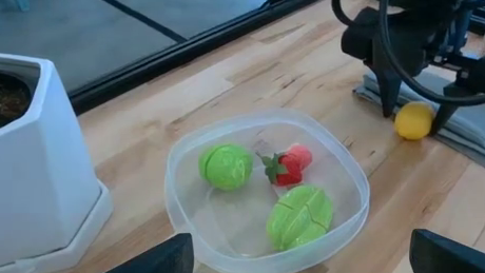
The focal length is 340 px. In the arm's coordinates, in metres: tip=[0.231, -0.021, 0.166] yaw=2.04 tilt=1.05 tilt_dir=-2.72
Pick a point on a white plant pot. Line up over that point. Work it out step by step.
White plant pot: pixel (1, 161)
Spot straight below the gripper: below the picture
Offset right in the picture ≈ -0.173 m
Offset up in the picture ≈ 0.094 m
Picture right, in the arm's axes = (cos(yaw), sin(yaw)) = (cos(2.04), sin(2.04)) = (-0.452, 0.892)
Picture up, in the arm's axes = (-sin(yaw), cos(yaw)) = (-0.892, -0.452)
Move = offset right × picture right + offset up × picture up = -0.173 × (-0.452, 0.892) + 0.094 × (-0.892, -0.452) = (-0.006, -0.197) m
Target = tip + move = (0.231, -0.021) + (-0.006, -0.197) = (0.225, -0.218) m
Distance to move = √((-0.006)² + (-0.197)²) = 0.197 m
Already lined up (within 0.02 m)? 0.197 ≥ 0.02, so no
